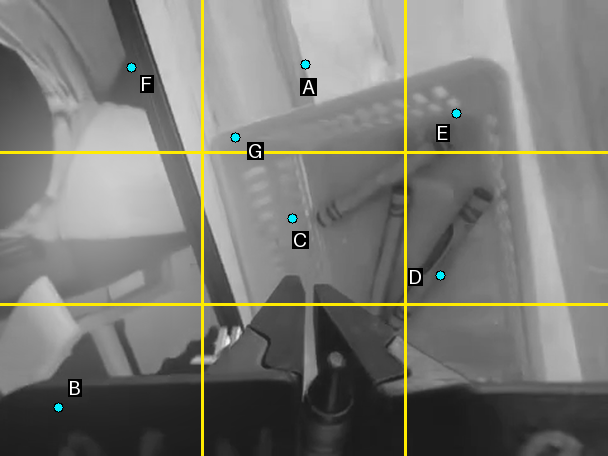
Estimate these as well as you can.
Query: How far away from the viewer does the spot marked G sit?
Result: 167mm
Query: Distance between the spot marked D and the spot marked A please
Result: 122mm
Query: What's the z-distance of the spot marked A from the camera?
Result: 205mm
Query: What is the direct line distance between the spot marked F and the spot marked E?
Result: 202mm
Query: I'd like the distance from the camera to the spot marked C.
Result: 211mm
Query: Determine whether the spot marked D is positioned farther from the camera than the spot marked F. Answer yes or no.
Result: no
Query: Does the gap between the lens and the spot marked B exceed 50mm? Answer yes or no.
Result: no
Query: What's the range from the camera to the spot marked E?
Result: 175mm
